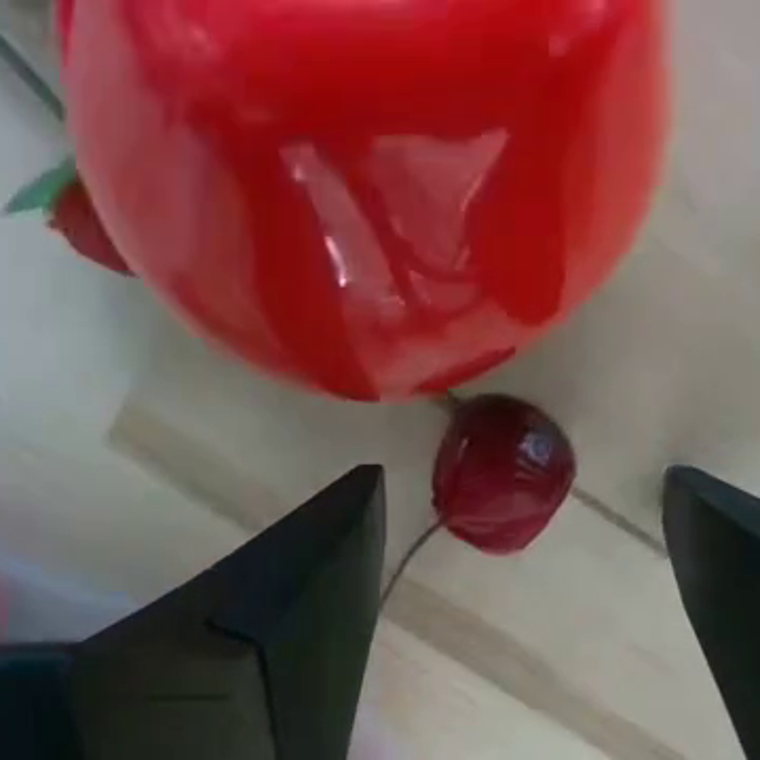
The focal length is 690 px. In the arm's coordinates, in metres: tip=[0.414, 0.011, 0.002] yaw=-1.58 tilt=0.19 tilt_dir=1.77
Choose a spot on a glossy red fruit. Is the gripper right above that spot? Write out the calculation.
Glossy red fruit: pixel (507, 454)
Where the gripper would land: (545, 494)
Offset right in the picture ≈ -0.004 m
Offset up in the picture ≈ 0.013 m
Picture right, in the arm's axes = (cos(yaw), sin(yaw)) = (cos(-1.58), sin(-1.58)) = (-0.009, -1.000)
Picture up, in the arm's axes = (-sin(yaw), cos(yaw)) = (1.000, -0.009)
Move = offset right × picture right + offset up × picture up = -0.004 × (-0.009, -1.000) + 0.013 × (1.000, -0.009) = (0.013, 0.004) m
Goal = tip + move = (0.414, 0.011) + (0.013, 0.004) = (0.427, 0.015) m
Distance to move = √(0.013² + 0.004²) = 0.014 m
Lined up (within 0.02 m)? 0.014 < 0.02, so yes
